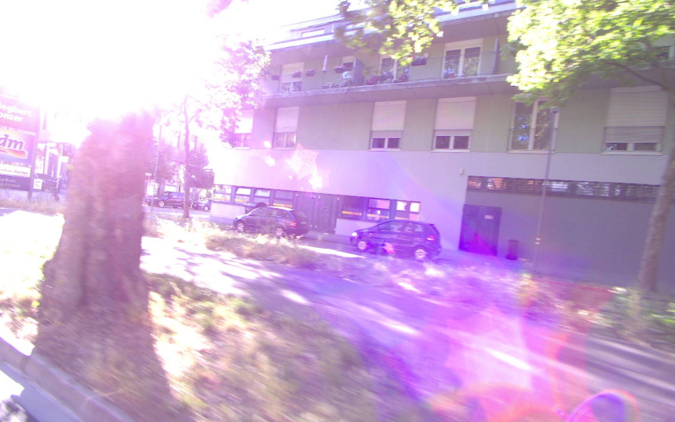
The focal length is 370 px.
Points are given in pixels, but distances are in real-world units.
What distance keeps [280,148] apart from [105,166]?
22.5 meters

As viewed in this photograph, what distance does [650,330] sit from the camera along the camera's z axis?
504cm

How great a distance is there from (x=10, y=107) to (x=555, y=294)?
890 inches

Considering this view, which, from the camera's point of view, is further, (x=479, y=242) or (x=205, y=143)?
(x=205, y=143)

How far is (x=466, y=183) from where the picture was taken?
63.0 feet

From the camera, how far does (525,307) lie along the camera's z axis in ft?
19.8

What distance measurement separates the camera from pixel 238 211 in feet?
89.4

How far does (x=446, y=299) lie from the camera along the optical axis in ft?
20.3

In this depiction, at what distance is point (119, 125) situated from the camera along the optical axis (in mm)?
3662

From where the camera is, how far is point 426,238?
46.4 feet

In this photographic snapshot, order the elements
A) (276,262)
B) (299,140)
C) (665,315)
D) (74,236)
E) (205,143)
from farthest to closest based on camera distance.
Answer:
(205,143), (299,140), (276,262), (665,315), (74,236)

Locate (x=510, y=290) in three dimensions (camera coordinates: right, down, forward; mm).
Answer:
(3129, 1384, 6696)

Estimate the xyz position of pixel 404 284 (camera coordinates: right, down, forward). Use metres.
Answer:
(1.26, 1.32, 6.89)

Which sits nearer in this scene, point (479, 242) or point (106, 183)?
point (106, 183)

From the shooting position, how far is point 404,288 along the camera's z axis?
674cm

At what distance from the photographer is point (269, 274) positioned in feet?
22.0

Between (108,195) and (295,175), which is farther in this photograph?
(295,175)

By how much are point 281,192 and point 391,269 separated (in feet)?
58.0

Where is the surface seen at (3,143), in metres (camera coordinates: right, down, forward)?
(-15.46, -2.97, 17.07)

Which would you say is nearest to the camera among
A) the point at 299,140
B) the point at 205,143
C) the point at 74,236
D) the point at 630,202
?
the point at 74,236

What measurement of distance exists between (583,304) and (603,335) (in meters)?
1.00

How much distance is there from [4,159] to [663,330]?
23.7m

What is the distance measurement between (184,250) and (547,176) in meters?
16.1
